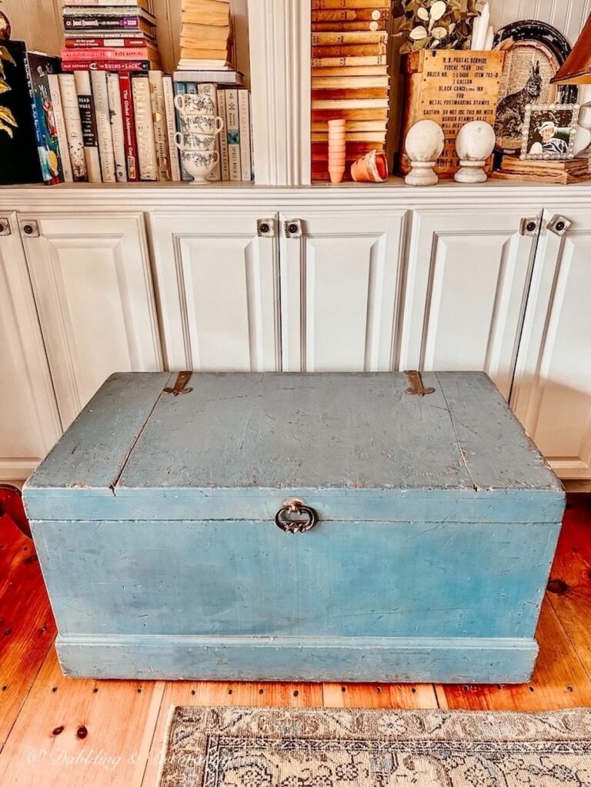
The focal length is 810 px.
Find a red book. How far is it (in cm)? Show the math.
Position in the image: (129, 127)
Endpoints: (125, 73), (133, 179)
Size in the image = sqrt((133 - 125)**2 + (179 - 73)**2) = 106 px
True size ~ 22.7 cm
Distance from the camera = focal length * true size / size in the image = 810 * 22.7 / 106 = 173.5 cm
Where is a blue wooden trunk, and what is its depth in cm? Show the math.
Position in the image: (328, 585)
Endpoints: (32, 526), (556, 533)
Size in the image = sqrt((556 - 32)**2 + (533 - 526)**2) = 524 px
True size ~ 96.2 cm
Distance from the camera = focal length * true size / size in the image = 810 * 96.2 / 524 = 148.7 cm
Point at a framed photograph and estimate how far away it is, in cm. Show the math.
Position in the image: (549, 131)
Endpoints: (532, 159), (567, 104)
Size in the image = sqrt((567 - 532)**2 + (159 - 104)**2) = 65 px
True size ~ 13.7 cm
Distance from the camera = focal length * true size / size in the image = 810 * 13.7 / 65 = 170.7 cm
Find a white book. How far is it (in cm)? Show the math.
Position in the image: (88, 125)
Endpoints: (81, 71), (95, 183)
Size in the image = sqrt((95 - 81)**2 + (183 - 71)**2) = 113 px
True size ~ 24.0 cm
Distance from the camera = focal length * true size / size in the image = 810 * 24.0 / 113 = 172.0 cm
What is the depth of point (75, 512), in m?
1.425
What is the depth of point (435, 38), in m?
1.679
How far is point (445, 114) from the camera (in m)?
1.705
